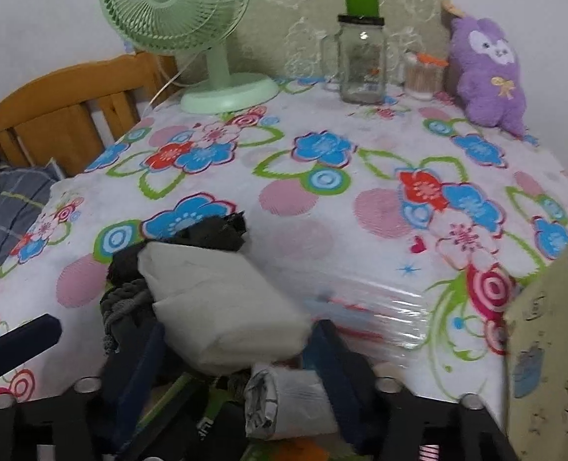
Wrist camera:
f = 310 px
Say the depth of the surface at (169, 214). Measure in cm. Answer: The depth is 26.7 cm.
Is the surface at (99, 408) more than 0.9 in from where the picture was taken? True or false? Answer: True.
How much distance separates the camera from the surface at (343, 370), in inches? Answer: 3.3 in.
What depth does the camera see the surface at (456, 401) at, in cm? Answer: Looks like 13.6 cm.
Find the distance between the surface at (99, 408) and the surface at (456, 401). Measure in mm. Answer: About 176 mm.
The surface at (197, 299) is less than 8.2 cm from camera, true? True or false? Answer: False.
